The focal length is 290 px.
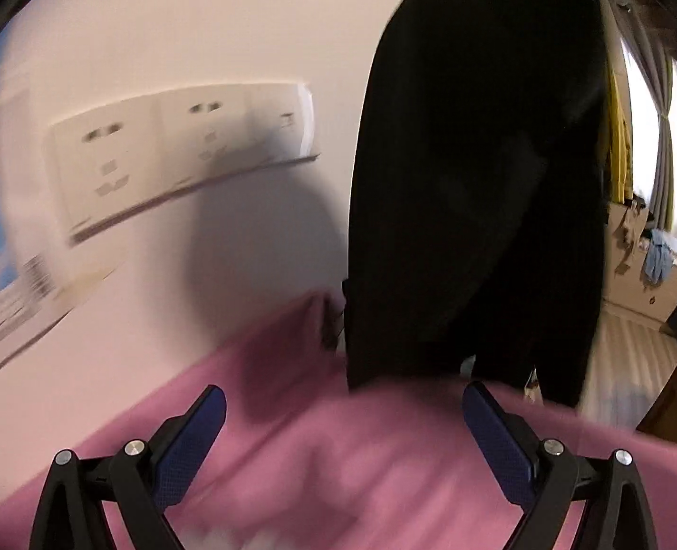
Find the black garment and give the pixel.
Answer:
[474, 190]

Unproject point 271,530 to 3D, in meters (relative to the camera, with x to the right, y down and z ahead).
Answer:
(-0.046, 0.168, 0.136)

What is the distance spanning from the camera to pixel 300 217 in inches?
12.69

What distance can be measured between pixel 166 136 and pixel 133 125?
0.031m

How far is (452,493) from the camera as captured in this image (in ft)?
0.490

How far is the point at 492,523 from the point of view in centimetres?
12.0

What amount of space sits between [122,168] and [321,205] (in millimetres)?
225

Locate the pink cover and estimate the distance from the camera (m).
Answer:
(389, 476), 0.171 m

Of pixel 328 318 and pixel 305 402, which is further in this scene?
pixel 328 318

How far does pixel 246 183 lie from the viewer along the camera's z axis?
0.856ft

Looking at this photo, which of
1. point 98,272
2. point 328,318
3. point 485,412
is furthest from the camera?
point 328,318

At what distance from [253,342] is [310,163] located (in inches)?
8.06

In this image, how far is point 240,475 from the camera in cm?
17.9

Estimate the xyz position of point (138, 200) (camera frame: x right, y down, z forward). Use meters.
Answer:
(-0.154, -0.062, 0.184)

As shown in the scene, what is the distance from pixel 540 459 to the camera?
5.9 cm

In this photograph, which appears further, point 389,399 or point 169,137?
point 389,399

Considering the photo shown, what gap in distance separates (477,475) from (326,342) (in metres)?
0.220

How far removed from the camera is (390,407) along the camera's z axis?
229 millimetres

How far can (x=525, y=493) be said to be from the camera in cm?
5.4
